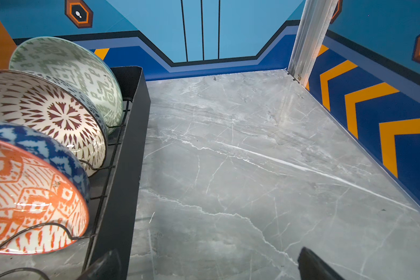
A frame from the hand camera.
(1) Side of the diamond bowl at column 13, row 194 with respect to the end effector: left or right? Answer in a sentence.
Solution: The lateral correction needed for the diamond bowl at column 13, row 194 is to the left.
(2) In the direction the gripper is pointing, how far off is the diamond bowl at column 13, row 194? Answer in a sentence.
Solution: The forward distance from the fingertips along the gripper's pointing direction to the diamond bowl at column 13, row 194 is 2.9 inches.
